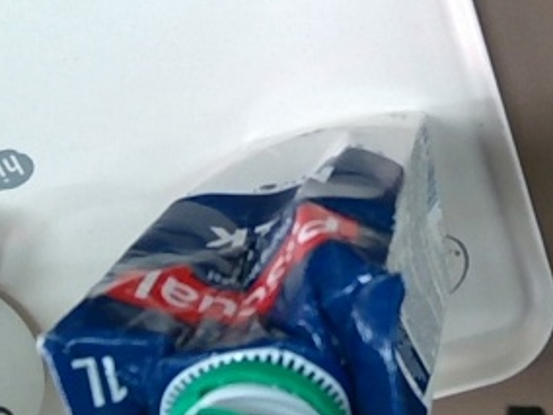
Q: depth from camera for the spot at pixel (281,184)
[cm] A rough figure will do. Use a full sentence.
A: The depth of the spot at pixel (281,184) is 20 cm.
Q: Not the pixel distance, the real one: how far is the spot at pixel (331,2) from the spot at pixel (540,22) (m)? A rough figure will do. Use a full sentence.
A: The spot at pixel (331,2) and the spot at pixel (540,22) are 0.08 m apart.
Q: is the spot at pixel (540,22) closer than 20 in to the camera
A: yep
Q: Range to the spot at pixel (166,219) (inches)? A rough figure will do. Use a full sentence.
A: The spot at pixel (166,219) lies at roughly 7 in from the camera.
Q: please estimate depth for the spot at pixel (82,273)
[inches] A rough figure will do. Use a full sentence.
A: In this image, the depth of the spot at pixel (82,273) is roughly 13 in.
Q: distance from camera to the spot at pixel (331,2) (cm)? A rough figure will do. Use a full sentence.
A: The distance from the camera to the spot at pixel (331,2) is 29 cm.
